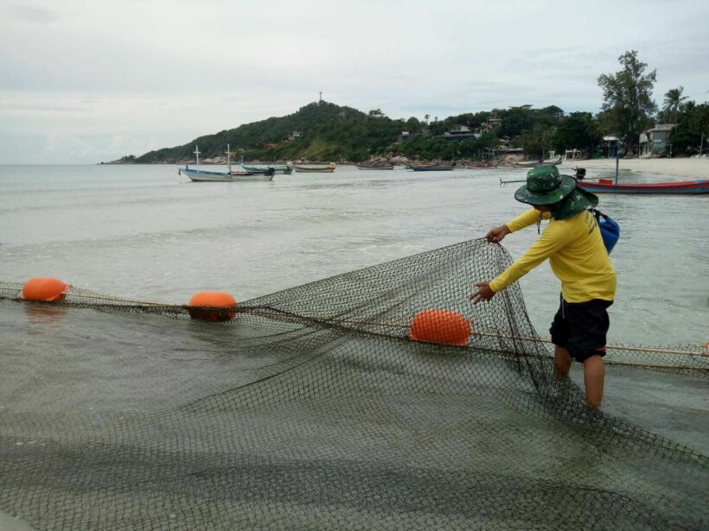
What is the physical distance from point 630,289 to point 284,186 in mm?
53703

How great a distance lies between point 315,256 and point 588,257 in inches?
430

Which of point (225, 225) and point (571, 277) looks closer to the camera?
point (571, 277)

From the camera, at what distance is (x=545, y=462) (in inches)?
124

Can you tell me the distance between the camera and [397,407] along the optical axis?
157 inches

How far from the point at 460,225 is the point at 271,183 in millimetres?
48449

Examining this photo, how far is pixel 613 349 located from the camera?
17.3 ft

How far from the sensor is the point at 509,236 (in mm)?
16953

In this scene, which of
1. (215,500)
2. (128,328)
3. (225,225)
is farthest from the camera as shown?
(225,225)

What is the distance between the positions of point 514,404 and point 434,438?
902 mm

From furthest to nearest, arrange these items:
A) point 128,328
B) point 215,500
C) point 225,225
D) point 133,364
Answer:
point 225,225 > point 128,328 > point 133,364 > point 215,500

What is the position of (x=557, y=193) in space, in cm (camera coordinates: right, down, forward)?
(130, -46, 344)

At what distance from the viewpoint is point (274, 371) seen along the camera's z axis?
15.1ft

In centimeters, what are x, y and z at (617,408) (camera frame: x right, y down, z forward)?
(202, 110, 412)

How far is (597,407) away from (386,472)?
5.57 feet

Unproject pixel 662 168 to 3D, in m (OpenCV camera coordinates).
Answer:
(32.03, -10.06, 55.84)

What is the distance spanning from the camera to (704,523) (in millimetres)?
2492

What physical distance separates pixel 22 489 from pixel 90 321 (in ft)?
13.3

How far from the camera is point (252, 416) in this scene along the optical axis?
3744mm

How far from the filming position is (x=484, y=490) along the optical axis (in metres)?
2.78

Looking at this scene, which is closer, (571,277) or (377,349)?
(571,277)

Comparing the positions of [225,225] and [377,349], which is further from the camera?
[225,225]

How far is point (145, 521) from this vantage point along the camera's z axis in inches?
100
